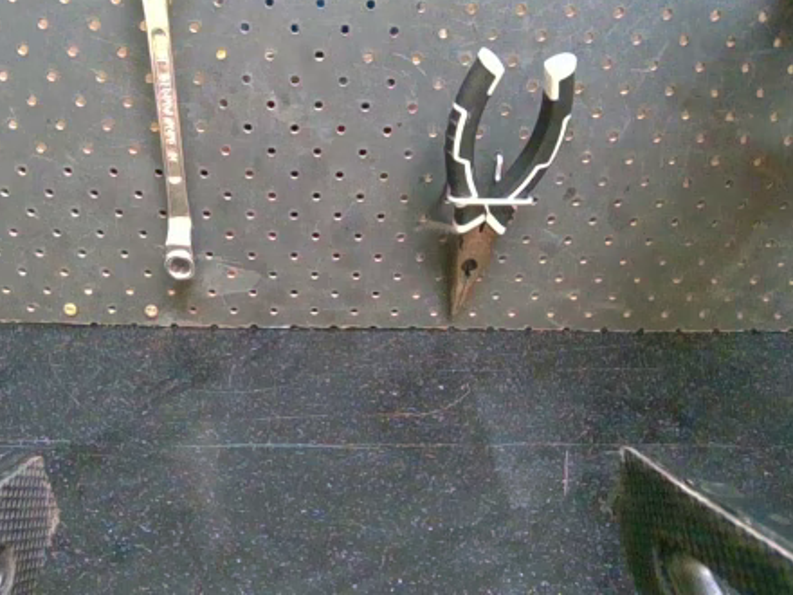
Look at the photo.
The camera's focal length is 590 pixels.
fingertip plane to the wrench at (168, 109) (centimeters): 23.6
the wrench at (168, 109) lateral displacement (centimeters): 9.5 left
